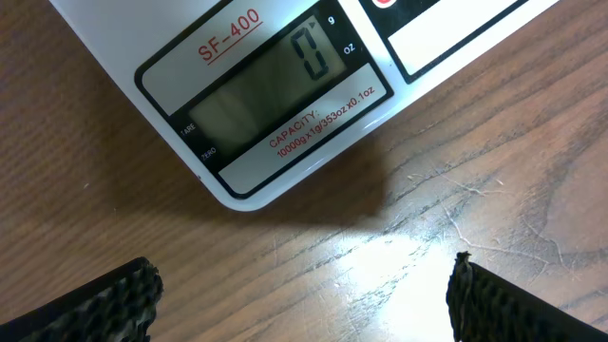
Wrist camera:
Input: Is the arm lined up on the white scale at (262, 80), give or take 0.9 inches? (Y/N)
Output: N
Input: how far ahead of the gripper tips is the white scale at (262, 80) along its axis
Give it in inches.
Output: 1.3
